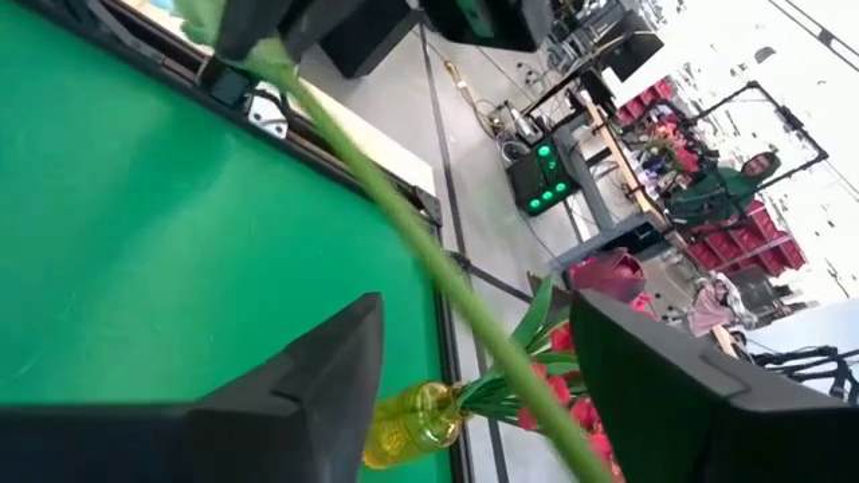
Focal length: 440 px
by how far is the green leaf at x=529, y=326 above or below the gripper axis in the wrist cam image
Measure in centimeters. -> 11.4 centimetres down
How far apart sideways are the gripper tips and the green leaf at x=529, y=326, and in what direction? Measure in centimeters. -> 6.2 centimetres to the right
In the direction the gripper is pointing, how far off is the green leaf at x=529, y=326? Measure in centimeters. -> 17.3 centimetres
